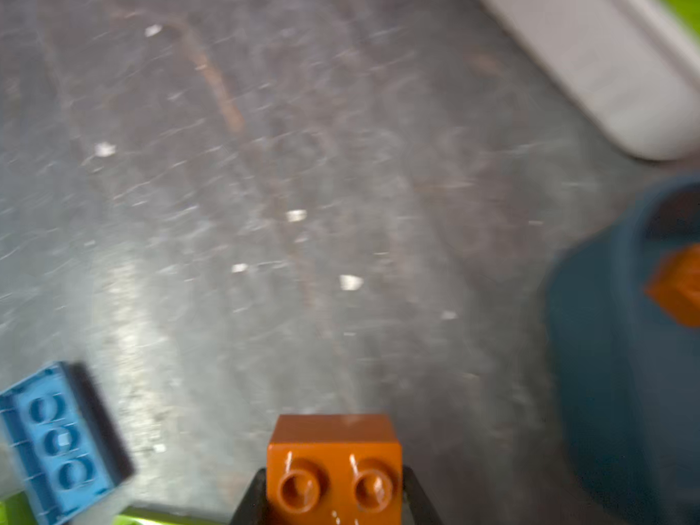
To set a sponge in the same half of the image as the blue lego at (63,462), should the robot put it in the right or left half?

left

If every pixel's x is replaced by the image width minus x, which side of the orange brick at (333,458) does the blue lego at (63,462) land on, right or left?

right

